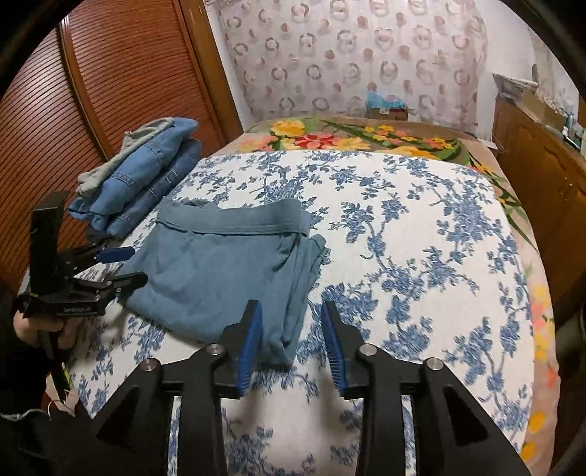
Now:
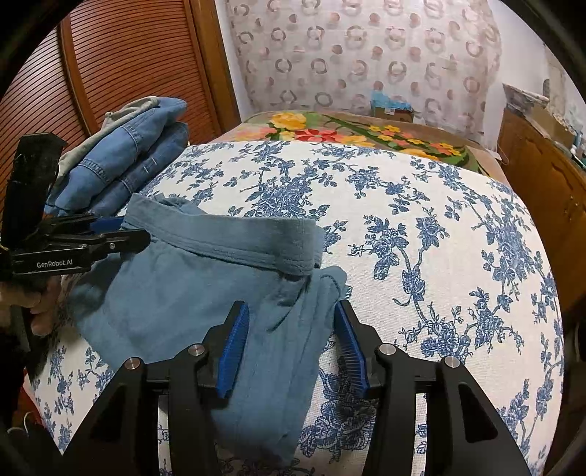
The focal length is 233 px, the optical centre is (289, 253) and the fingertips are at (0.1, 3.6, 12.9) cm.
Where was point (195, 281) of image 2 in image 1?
[220, 251]
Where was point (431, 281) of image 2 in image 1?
[391, 242]
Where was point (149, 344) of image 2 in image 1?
[187, 296]
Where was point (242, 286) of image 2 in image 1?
[255, 248]
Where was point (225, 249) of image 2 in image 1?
[242, 230]
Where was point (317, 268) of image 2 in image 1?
[305, 237]
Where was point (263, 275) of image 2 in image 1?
[269, 238]
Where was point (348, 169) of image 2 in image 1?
[331, 170]
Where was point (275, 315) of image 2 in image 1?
[278, 261]
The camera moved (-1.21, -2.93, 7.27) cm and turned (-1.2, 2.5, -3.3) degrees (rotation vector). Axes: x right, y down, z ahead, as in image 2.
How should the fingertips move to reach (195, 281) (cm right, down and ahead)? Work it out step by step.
In image 1: (220, 251)
Lens distortion: small
Without the rotation = (220, 251) rotated by (1.2, -2.5, 3.3) degrees = (209, 242)
Shift in y = 242 - 281 = -39 px
Pixels from centre = 242 - 253 = -11 px
Depth = (focal length * move down - pixels from centre * move ahead) / shift = (233 * (-2.93) - (-11) * 7.27) / (-39) = (-682.69 - (-79.97)) / (-39) = -602.72 / (-39) = 15.5 cm
Right of the camera: about -6.7 cm
Down from the camera: about 2.0 cm
Offset = (right, down, depth) - fingertips = (-6.7, 2.0, 15.5) - (0.1, 3.6, 12.9) = (-6.8, -1.6, 2.6) cm
Would the fingertips close on that exact spot? no
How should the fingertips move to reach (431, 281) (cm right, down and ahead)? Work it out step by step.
In image 1: (391, 242)
Lens distortion: too large to triangulate
Depth: about 14.4 cm
Right of the camera: about 10.3 cm
Down from the camera: about 2.1 cm
Offset = (right, down, depth) - fingertips = (10.3, 2.1, 14.4) - (0.1, 3.6, 12.9) = (10.2, -1.5, 1.5) cm
Would the fingertips close on that exact spot? no
